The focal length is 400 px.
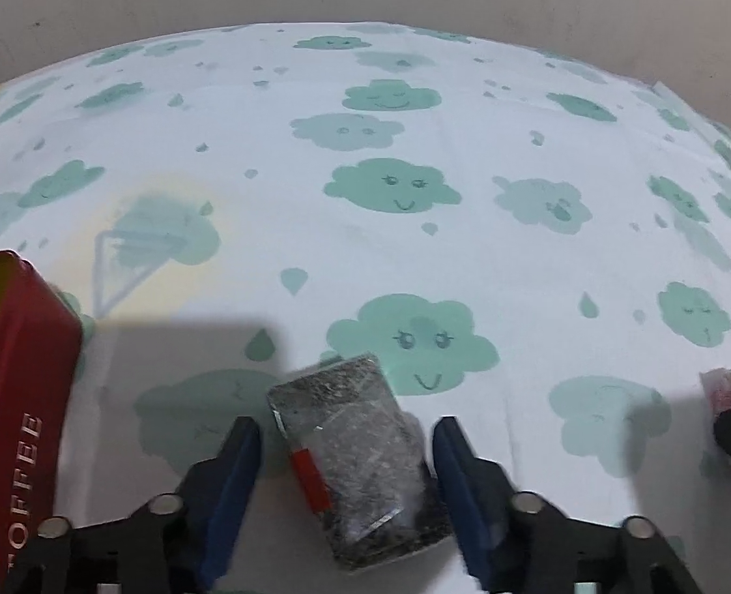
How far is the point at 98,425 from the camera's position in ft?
0.408

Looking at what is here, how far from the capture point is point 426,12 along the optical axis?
0.820 meters

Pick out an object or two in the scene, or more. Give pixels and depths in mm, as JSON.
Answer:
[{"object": "red tin", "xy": [18, 402], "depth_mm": 95}]

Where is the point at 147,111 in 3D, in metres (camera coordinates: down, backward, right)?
(-0.141, -0.242, -0.158)

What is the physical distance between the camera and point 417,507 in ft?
0.314

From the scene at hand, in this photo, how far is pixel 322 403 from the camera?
0.111 m

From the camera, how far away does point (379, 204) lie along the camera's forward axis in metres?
0.195

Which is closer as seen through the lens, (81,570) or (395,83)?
(81,570)

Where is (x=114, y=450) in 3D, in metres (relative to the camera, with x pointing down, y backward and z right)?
(0.056, -0.120, -0.093)

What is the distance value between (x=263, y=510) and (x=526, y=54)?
458mm

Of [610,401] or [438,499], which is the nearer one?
[438,499]

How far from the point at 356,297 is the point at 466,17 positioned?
1010 millimetres

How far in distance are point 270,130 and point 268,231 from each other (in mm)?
86

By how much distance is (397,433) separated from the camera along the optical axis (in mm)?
108

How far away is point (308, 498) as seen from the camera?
0.097 metres

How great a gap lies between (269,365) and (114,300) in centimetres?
8.1

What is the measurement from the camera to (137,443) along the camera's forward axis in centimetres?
12.3

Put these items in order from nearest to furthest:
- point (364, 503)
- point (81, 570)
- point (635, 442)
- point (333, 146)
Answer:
point (81, 570) < point (364, 503) < point (635, 442) < point (333, 146)
